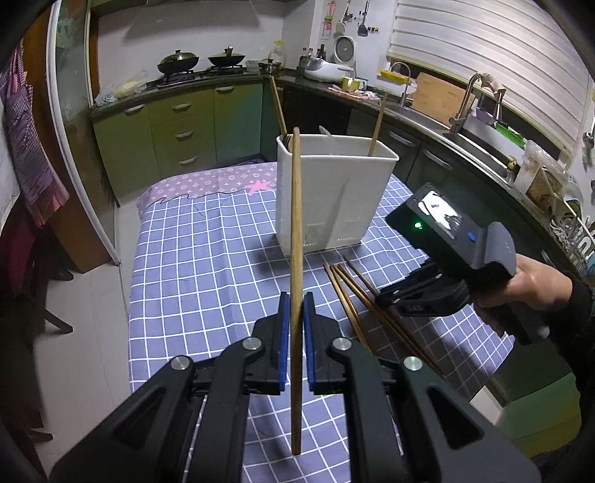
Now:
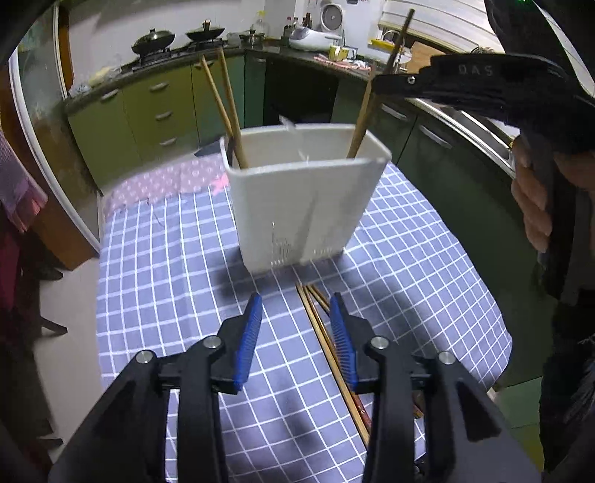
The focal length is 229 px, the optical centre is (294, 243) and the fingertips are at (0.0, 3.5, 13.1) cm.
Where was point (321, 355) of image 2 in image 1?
[347, 322]
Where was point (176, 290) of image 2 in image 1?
[217, 266]
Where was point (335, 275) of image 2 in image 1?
[355, 260]
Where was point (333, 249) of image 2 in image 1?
[352, 239]
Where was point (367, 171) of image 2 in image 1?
[381, 170]
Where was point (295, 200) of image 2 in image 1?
[330, 187]
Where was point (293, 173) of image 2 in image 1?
[332, 163]
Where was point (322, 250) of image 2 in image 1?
[344, 240]
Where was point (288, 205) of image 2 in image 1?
[325, 191]
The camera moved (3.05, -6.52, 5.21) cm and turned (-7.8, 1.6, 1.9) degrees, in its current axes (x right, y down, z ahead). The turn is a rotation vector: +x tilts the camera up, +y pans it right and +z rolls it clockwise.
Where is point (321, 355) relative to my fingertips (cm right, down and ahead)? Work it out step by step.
In image 1: (347, 322)
Lens distortion: too large to triangulate
Estimated depth: about 23.0 cm
Right of the camera: about 3.0 cm
Down from the camera: about 12.3 cm
From the fingertips = (right, down, depth) - fingertips = (3.0, 12.3, 23.0) - (0.0, 3.5, 13.1) = (3.0, 8.8, 9.9) cm
Is that point where the fingertips would close? no
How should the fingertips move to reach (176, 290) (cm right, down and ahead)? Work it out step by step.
In image 1: (217, 266)
Lens distortion: too large to triangulate
Estimated depth: about 25.4 cm
Right of the camera: about -14.7 cm
Down from the camera: about 5.8 cm
From the fingertips = (right, down, depth) - fingertips = (-14.7, 5.8, 25.4) - (0.0, 3.5, 13.1) = (-14.7, 2.3, 12.3) cm
Is that point where the fingertips would close? no
